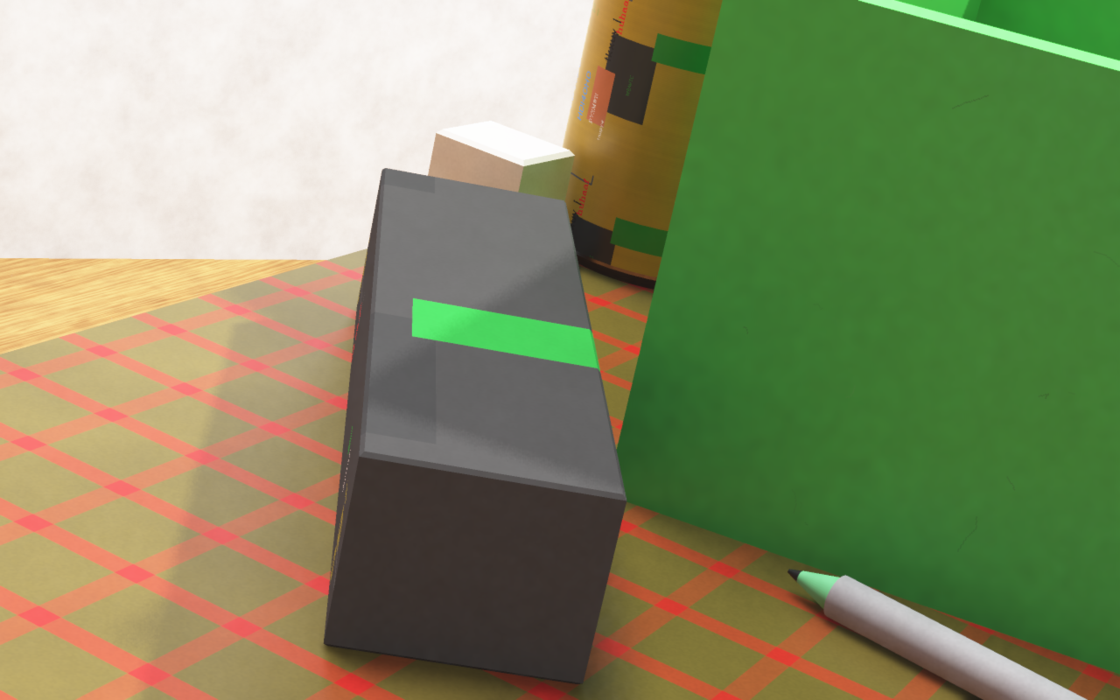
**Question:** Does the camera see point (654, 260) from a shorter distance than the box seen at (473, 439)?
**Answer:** no

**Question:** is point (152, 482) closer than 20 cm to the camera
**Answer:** no

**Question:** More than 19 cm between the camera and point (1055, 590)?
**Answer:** yes

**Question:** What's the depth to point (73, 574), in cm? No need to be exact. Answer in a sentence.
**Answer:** The photo places point (73, 574) at a depth of 38 cm.

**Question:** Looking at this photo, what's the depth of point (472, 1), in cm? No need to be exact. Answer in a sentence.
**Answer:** Along the camera's viewing axis, point (472, 1) is 320 cm out.

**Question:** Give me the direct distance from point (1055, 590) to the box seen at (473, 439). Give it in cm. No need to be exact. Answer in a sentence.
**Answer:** From point (1055, 590) to the box seen at (473, 439) it is 14 cm.

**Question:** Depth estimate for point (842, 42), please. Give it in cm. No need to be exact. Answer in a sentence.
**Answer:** Looking through the camera, point (842, 42) is about 42 cm away.

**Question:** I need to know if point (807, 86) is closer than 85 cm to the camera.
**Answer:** yes

